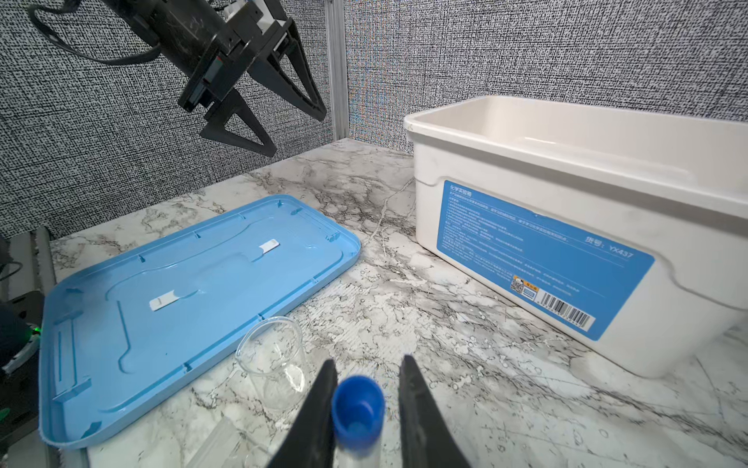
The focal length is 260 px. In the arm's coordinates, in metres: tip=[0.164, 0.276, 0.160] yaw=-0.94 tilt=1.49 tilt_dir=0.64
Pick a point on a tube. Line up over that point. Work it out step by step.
Tube: pixel (359, 408)
Where the gripper would land: below the image
Error right in the image ≈ 0.000 m
Error up in the image ≈ -0.016 m (measured in the arm's xy plane; from this camera angle, the point appears above the landing spot)
Image right, in the arm's axes = (cos(yaw), sin(yaw)) = (cos(-0.94), sin(-0.94)) = (0.590, -0.808)
Image up, in the arm's axes = (-sin(yaw), cos(yaw)) = (0.808, 0.590)
Move = error right × image right + error up × image up = 0.000 × (0.590, -0.808) + (-0.016) × (0.808, 0.590) = (-0.013, -0.009) m
New position = tip + move = (0.164, 0.276) + (-0.013, -0.009) = (0.151, 0.267) m
Distance to move = √((-0.013)² + (-0.009)²) = 0.016 m
Already lined up (within 0.02 m)? 0.016 < 0.02, so yes
